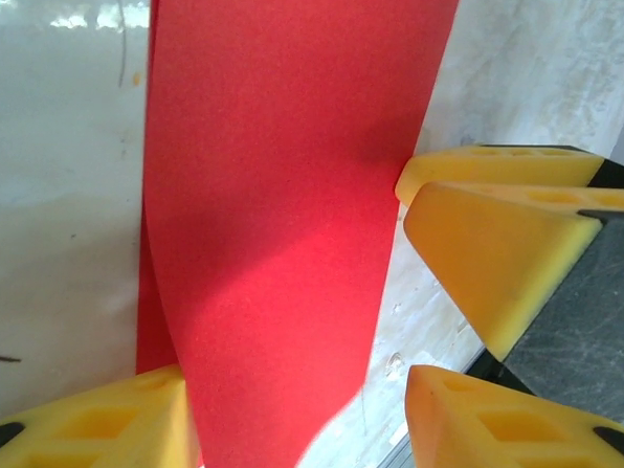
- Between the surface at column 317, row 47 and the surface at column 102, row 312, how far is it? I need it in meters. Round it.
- About 0.07 m.
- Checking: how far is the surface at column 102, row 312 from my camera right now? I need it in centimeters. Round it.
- It's about 8 cm away.
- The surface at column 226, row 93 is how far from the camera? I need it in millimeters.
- That's 79 mm.
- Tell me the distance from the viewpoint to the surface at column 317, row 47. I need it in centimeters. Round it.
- I'd say 9 cm.
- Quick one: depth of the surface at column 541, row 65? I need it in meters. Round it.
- It's about 0.20 m away.
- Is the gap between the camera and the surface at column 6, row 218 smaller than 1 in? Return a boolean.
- False
